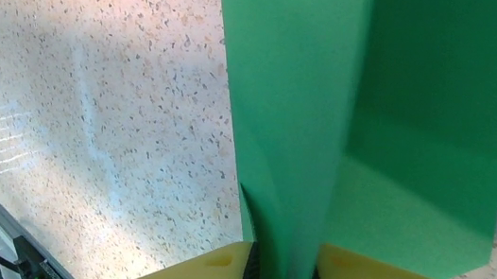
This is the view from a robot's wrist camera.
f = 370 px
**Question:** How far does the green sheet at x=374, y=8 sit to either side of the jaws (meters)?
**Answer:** Probably 0.023 meters to the right.

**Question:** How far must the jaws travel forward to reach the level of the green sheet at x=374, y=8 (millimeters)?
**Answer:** About 24 millimeters along the axis.

